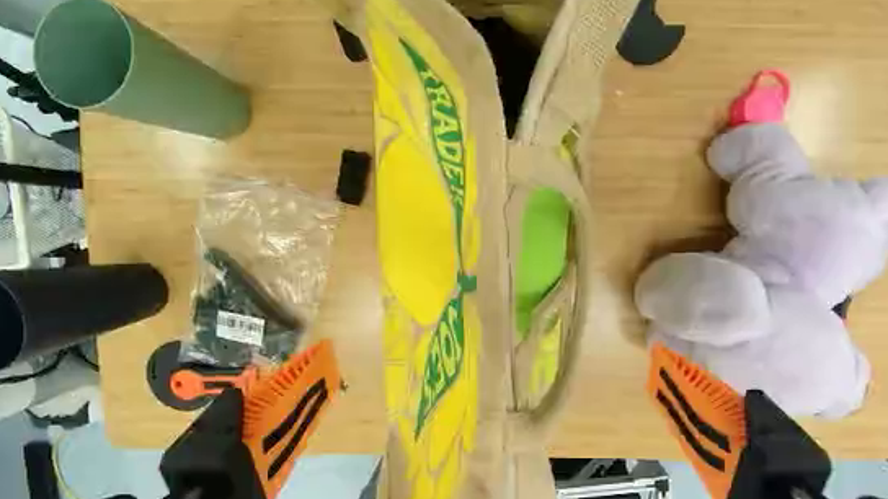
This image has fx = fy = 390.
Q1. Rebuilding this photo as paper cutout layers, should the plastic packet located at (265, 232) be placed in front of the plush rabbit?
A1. no

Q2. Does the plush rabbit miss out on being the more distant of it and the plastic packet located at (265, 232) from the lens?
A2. yes

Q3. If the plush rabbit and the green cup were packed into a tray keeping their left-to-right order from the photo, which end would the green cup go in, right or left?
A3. left

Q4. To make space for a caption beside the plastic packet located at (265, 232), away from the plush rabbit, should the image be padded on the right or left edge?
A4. left

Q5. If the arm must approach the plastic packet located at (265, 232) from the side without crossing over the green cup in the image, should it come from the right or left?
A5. right

